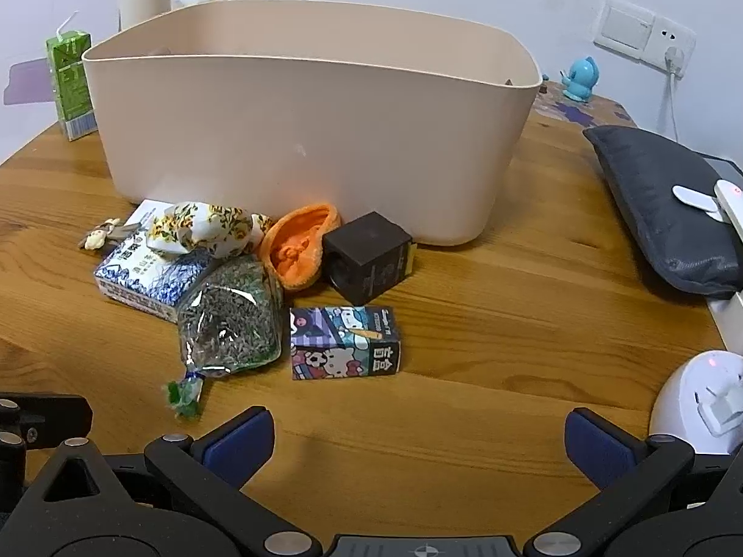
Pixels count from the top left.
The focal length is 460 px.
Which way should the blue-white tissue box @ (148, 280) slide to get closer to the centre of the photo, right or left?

right

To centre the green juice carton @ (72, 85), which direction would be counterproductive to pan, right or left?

right

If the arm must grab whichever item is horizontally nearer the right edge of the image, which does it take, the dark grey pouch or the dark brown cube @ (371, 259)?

the dark grey pouch

